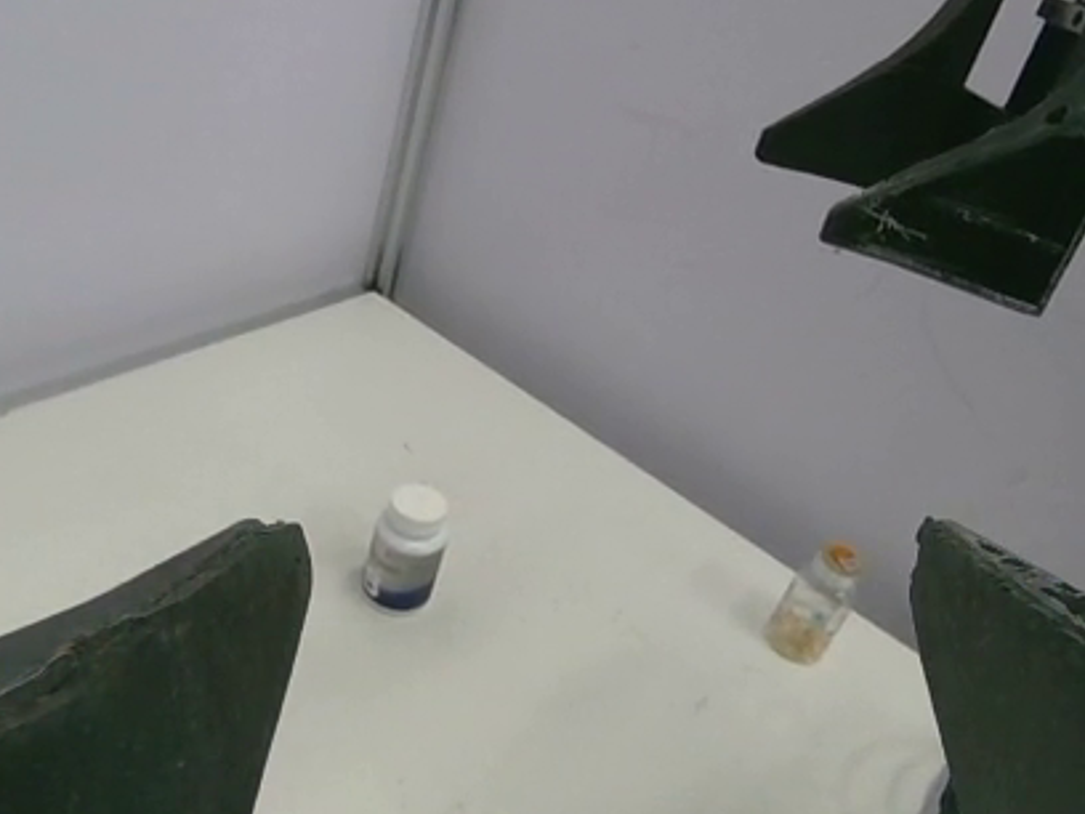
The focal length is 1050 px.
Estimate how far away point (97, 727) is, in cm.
9.2
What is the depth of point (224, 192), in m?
0.902
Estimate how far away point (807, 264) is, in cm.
87.6
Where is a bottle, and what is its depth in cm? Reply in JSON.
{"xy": [809, 613], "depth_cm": 80.9}
